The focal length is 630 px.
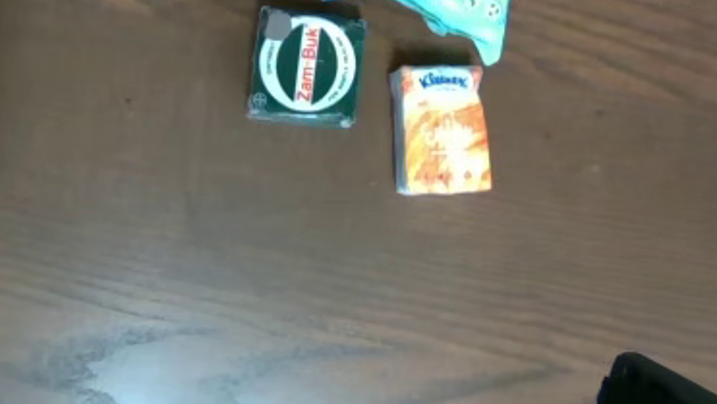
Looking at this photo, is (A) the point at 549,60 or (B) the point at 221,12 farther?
(A) the point at 549,60

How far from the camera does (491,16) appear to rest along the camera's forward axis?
1.223 ft

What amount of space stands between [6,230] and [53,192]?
0.113 feet

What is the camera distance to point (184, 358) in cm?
36.4

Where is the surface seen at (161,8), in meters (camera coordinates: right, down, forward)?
(-0.119, -0.117, 0.364)

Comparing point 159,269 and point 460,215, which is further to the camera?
point 460,215

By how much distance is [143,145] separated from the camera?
36.1 cm

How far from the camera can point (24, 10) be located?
34.8cm

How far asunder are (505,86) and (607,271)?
0.134 meters

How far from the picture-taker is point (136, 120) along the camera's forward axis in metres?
0.360

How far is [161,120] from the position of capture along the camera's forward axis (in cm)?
36.3

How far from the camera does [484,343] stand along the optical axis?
0.399 metres

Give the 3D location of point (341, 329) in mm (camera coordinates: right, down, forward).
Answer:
(-12, 76, 382)

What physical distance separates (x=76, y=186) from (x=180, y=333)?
0.106 m

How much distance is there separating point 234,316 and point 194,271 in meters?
0.036

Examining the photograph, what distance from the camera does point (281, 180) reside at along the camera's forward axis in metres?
0.377

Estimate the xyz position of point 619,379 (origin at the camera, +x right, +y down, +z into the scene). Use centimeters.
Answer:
(3.7, 2.6, 9.7)

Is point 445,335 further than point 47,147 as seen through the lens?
Yes

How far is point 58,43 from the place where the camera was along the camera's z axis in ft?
1.153

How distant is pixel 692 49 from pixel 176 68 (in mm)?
335

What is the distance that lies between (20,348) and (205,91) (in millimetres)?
184
